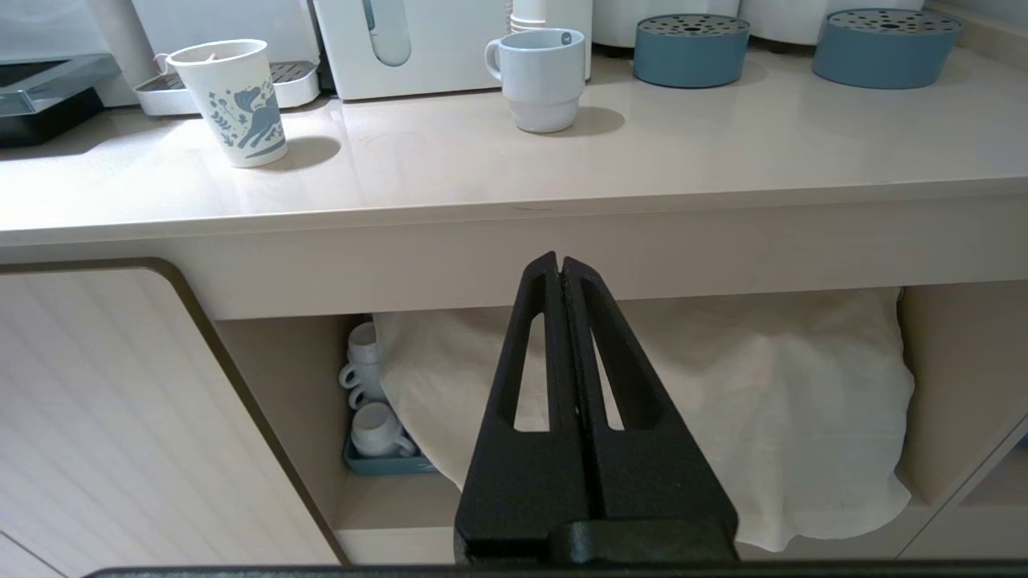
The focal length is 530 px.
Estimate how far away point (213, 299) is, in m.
0.445
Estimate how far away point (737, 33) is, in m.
0.534
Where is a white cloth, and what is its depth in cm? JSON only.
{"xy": [780, 366], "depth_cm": 65.1}
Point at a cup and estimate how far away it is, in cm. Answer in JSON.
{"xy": [536, 57], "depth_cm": 43.0}
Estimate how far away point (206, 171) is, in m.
0.456
